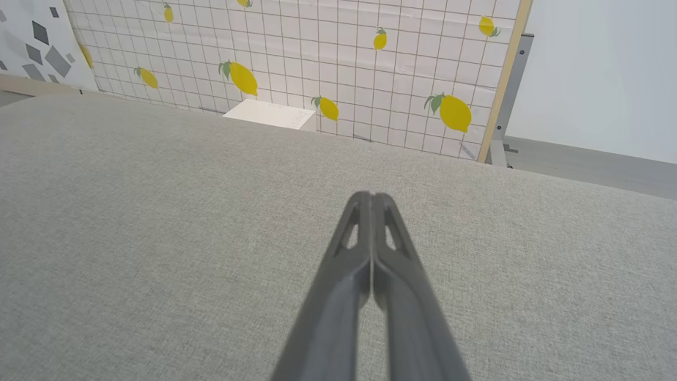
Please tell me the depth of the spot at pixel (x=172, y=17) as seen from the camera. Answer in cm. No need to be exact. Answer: around 96 centimeters
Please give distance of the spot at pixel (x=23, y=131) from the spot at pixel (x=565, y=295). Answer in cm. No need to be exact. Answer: around 60 centimeters
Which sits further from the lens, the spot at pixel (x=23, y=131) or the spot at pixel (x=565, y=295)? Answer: the spot at pixel (x=23, y=131)
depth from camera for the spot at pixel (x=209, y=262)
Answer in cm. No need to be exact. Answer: around 28 centimeters
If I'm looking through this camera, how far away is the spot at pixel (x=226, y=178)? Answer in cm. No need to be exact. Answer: around 37 centimeters
